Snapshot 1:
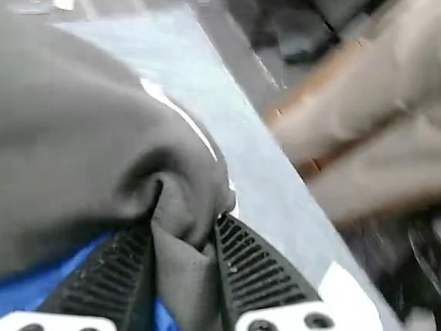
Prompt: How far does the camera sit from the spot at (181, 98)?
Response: 17.3 inches

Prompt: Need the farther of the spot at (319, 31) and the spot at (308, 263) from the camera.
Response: The spot at (319, 31)

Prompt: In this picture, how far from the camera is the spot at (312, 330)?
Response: 3.0 inches

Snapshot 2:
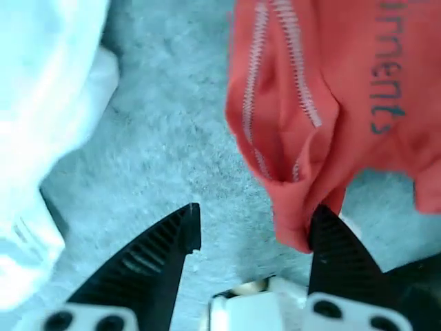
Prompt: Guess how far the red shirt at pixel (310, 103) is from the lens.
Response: 5.3 inches

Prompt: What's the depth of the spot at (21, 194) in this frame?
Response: 7.1 inches

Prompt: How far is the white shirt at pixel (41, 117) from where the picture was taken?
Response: 6.0 inches

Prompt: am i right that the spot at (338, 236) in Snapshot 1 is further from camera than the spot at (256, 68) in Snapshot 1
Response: Nope

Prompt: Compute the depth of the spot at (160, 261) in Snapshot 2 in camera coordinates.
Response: 3.8 inches

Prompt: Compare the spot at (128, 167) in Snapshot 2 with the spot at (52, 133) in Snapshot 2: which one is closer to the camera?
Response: The spot at (52, 133) in Snapshot 2

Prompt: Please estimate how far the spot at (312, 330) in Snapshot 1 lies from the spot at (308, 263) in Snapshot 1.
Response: 14.0 inches

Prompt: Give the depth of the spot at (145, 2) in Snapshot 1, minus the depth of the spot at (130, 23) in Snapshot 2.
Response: 51.6 inches

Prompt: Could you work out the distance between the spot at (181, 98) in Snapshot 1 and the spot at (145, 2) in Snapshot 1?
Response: 49.0 inches

